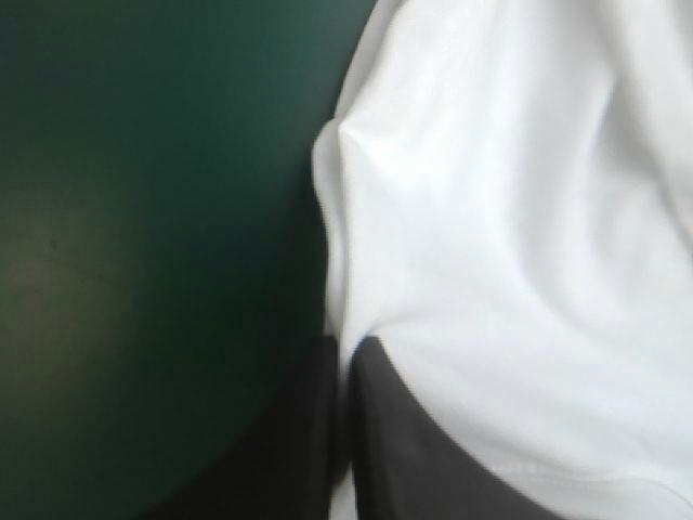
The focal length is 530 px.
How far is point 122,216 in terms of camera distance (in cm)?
18.8

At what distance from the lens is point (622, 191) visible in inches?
8.11

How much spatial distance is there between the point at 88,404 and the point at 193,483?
148mm

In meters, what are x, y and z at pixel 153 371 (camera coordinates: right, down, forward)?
(-0.068, 0.050, 0.194)

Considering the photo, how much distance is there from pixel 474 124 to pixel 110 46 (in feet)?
0.420

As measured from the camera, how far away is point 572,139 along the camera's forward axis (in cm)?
19.9

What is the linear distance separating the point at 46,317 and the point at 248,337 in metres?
0.070

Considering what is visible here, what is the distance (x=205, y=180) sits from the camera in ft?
0.621

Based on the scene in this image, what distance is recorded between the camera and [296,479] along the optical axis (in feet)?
0.217

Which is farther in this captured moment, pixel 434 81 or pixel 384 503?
pixel 434 81

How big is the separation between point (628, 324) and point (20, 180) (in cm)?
22.5

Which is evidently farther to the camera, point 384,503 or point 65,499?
point 65,499

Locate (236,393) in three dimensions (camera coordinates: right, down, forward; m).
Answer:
(-0.039, 0.059, 0.198)

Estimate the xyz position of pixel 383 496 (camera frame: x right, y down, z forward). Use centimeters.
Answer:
(0.5, 3.0, 6.2)

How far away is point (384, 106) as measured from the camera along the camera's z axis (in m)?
0.179

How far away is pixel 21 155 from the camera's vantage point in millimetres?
182

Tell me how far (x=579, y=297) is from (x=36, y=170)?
7.80 inches

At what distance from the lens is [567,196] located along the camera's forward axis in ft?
0.655

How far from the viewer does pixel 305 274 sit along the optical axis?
197mm

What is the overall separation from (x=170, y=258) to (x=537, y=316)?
0.442 ft
